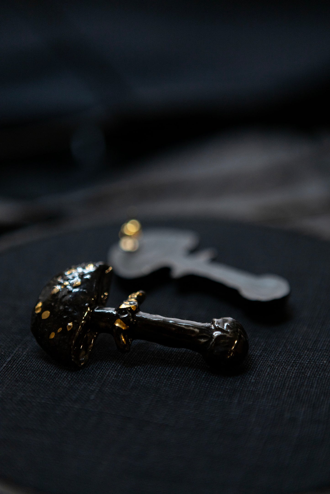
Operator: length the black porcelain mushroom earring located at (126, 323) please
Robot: Around 46 mm, longest side.
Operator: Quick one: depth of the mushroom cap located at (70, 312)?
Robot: Around 145 mm.
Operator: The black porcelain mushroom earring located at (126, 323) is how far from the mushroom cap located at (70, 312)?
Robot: About 12 mm.
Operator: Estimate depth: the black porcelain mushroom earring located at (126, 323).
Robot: The camera is 144 mm from the black porcelain mushroom earring located at (126, 323).
